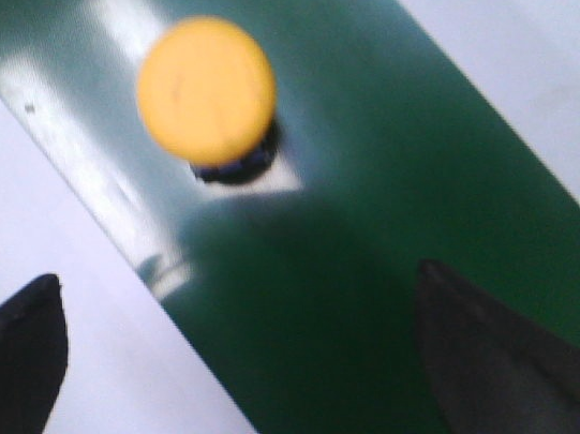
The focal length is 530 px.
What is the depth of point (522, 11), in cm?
27.6
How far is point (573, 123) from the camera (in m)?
0.267
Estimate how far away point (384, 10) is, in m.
0.213
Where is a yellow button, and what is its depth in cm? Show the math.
Pixel: (207, 79)
Endpoints: (157, 42), (257, 142)
Span in the image = √((257 − 157)² + (142 − 42)²) = 141 px
True span ≈ 3.8 cm
Distance = focal length × true span / span in the image = 530 × 3.8 / 141 = 14.3 cm
